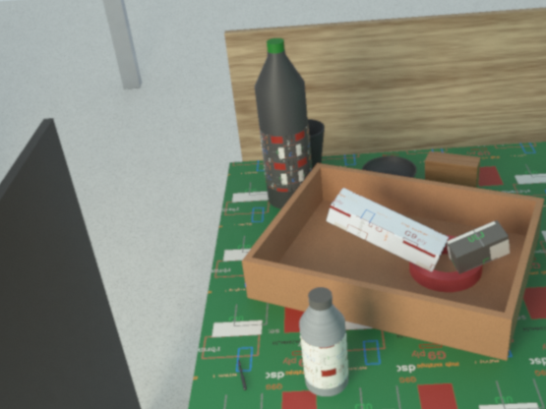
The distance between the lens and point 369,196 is 1.26 m.
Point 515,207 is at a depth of 1.14 m.
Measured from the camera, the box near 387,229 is 1.07 m away.
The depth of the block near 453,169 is 1.28 m.
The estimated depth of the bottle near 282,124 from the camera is 1.21 m.
